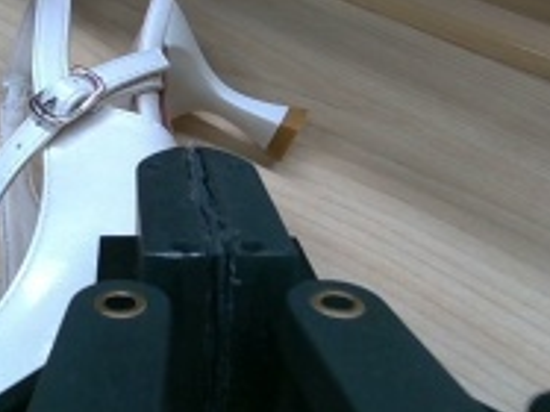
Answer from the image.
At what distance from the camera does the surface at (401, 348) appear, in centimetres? Roughly 7.0 cm.
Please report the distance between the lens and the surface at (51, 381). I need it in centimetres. Roughly 5.9 cm.
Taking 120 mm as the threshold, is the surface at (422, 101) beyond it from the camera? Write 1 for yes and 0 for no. 1
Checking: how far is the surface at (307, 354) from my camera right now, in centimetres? Roughly 7.1 cm.
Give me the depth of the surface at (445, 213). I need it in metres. Roughly 0.227 m.
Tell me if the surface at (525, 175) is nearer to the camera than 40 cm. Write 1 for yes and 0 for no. 1
